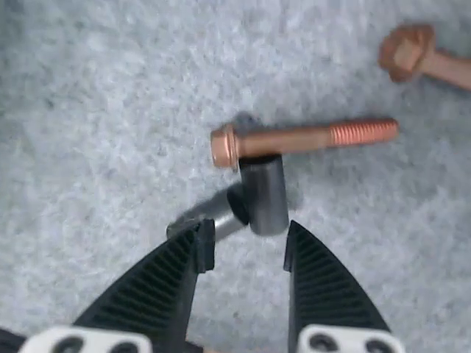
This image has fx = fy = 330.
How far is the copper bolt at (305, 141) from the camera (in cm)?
13.2
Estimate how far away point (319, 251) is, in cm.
11.1
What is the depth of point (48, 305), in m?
0.184
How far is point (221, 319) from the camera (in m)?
0.189
